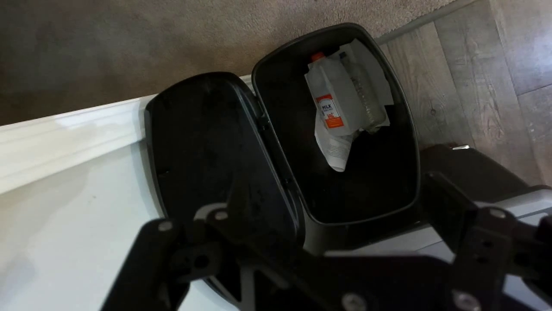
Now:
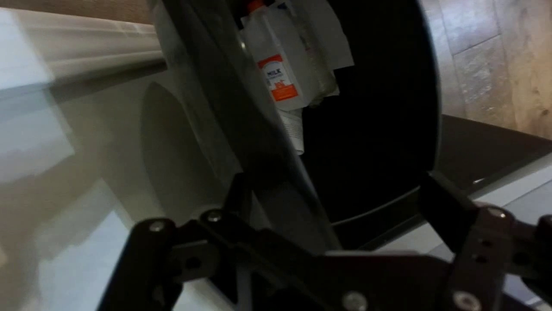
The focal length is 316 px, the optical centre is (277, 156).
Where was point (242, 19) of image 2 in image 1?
[308, 65]
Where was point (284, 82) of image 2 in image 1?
[334, 114]
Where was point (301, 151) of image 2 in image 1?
[341, 169]
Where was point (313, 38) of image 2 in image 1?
[367, 79]
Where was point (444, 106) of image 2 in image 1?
[505, 144]
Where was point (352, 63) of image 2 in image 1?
[392, 101]
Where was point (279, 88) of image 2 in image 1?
[330, 118]
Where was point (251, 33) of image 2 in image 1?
[312, 76]
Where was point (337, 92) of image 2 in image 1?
[387, 123]
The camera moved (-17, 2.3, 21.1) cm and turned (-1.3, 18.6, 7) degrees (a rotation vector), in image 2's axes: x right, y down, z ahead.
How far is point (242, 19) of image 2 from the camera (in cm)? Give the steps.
Same point in image 1: (308, 65)
Lens distortion: small
Corrected for the turn = (308, 65) rotated by (1.3, -18.6, -7) degrees = (192, 58)
Parallax in x = 192 - 242 = -50 px
Pixels from centre = 192 - 277 = -85 px
Depth = (focal length * move right - pixels from centre * move ahead) / parallax = (316 * (-17) - (-85) * 21.1) / (-50) = (-5372 - (-1793.5)) / (-50) = -3578.5 / (-50) = 71.6 cm
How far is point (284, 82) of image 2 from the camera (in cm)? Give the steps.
Same point in image 1: (334, 114)
Lens distortion: small
Corrected for the turn = (334, 114) rotated by (1.3, -18.6, -7) degrees = (225, 106)
Parallax in x = 225 - 284 = -59 px
Pixels from centre = 225 - 277 = -52 px
Depth = (focal length * move right - pixels from centre * move ahead) / parallax = (316 * (-17) - (-52) * 21.1) / (-59) = (-5372 - (-1097.2)) / (-59) = -4274.8 / (-59) = 72.5 cm
